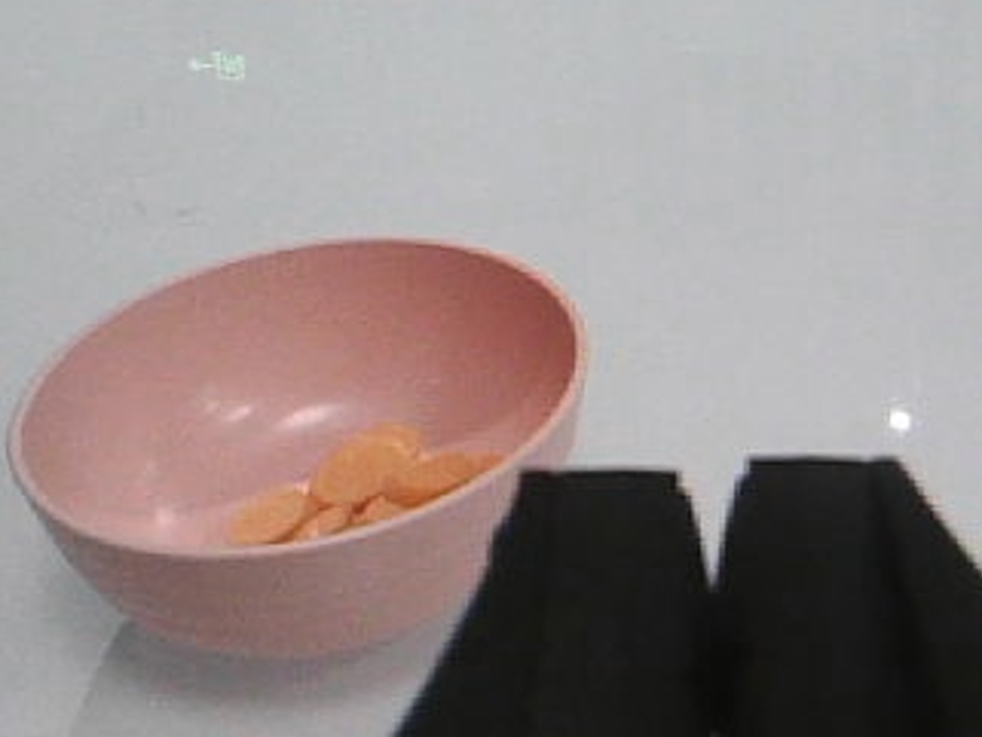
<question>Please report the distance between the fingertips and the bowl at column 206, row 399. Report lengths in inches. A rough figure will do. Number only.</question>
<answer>13</answer>
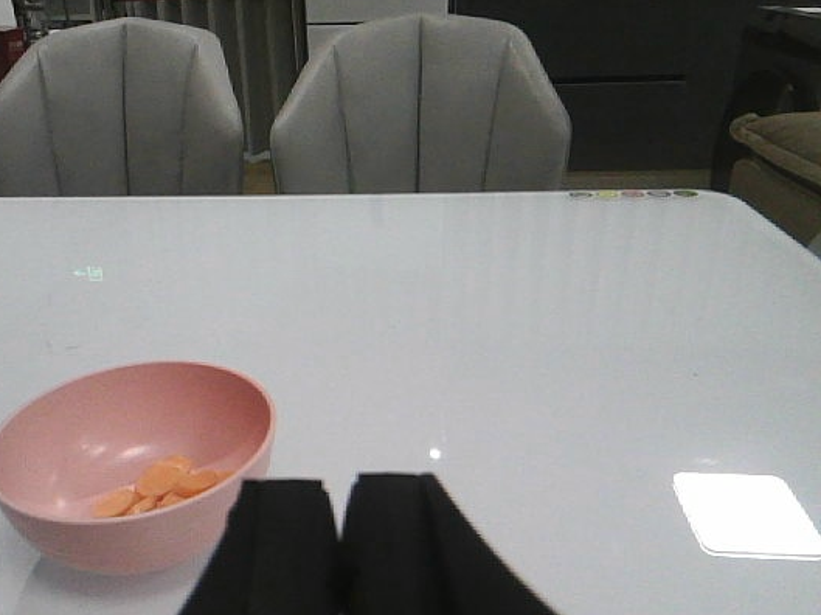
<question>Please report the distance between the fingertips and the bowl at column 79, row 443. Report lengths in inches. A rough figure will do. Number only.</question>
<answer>13</answer>
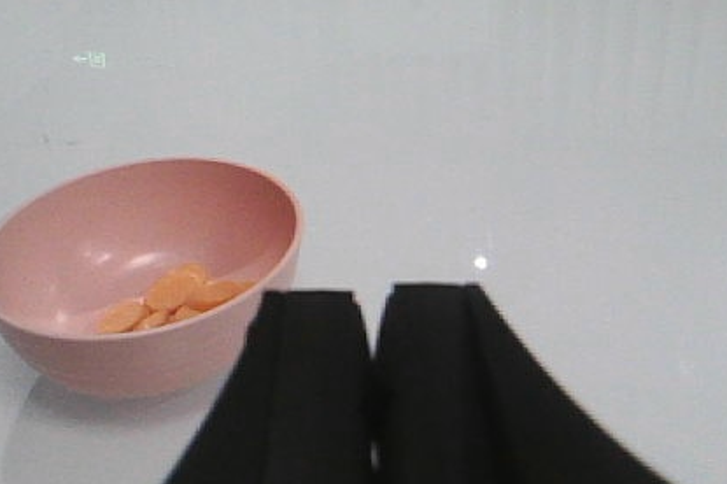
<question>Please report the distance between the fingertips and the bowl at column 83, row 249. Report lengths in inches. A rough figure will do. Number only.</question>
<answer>13</answer>
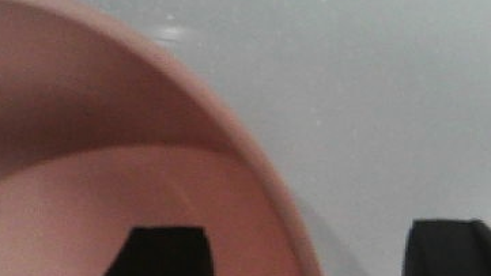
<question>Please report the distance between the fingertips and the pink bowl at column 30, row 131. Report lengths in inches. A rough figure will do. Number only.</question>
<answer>3</answer>
